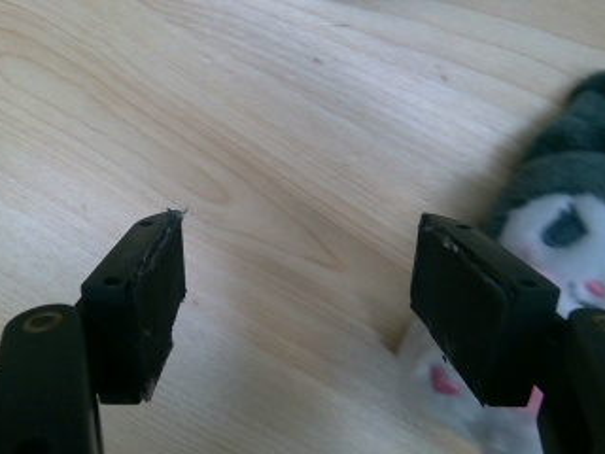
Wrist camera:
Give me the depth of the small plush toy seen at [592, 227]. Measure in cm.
12.0 centimetres
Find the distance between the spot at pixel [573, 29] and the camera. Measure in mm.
159 millimetres
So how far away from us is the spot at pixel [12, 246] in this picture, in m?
0.147 metres
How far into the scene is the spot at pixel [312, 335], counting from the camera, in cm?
15.7 centimetres
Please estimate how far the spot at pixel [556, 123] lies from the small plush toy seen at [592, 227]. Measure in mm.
44 millimetres
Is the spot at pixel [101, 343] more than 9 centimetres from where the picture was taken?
no
